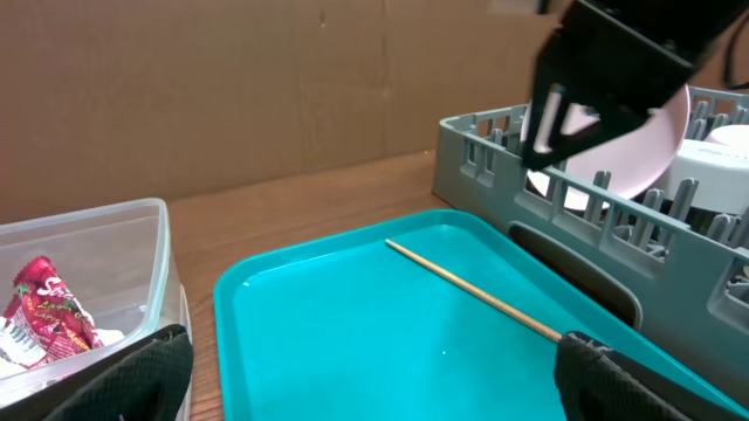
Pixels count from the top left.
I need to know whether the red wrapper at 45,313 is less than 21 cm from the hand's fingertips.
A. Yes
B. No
B
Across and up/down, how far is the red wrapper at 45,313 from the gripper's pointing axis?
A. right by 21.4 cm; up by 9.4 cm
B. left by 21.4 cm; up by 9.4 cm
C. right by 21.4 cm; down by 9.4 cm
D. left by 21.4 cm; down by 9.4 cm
D
